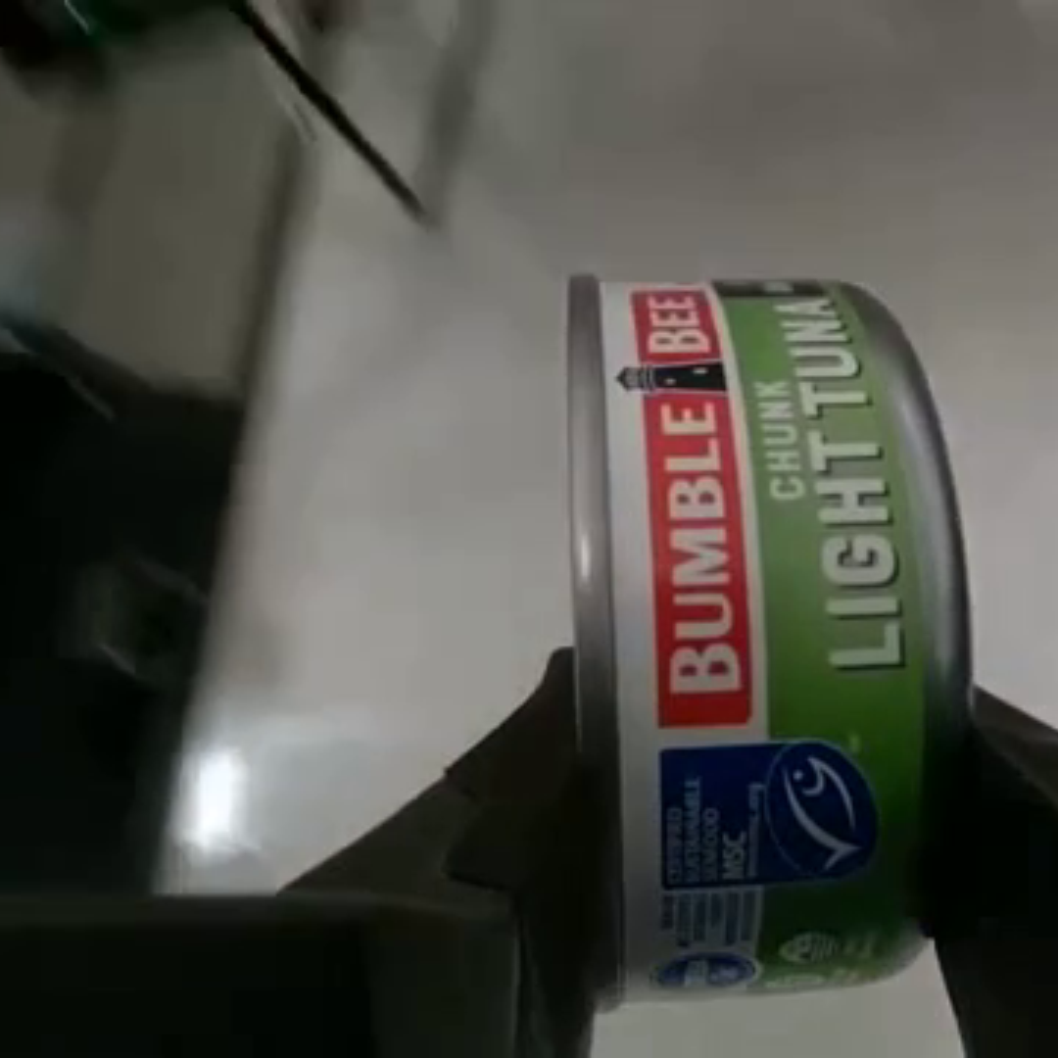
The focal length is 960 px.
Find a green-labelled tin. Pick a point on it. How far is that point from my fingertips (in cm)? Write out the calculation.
Where the fingertips would meet: pixel (757, 697), depth: about 10.9 cm
Green-labelled tin: pixel (777, 636), depth: about 7.8 cm
Forward = object depth - fingertip depth = 7.8 - 10.9 = -3.1 cm
Right of the fingertips: about -0.1 cm
Down from the fingertips: about -1.0 cm
Total distance = sqrt(forward^2 + right^2 + down^2) = sqrt((-3.1)^2 + (-0.1)^2 + (-1.0)^2) = 3.3 cm
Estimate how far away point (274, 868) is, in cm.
39.4
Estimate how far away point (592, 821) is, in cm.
8.0
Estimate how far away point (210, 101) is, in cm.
61.6
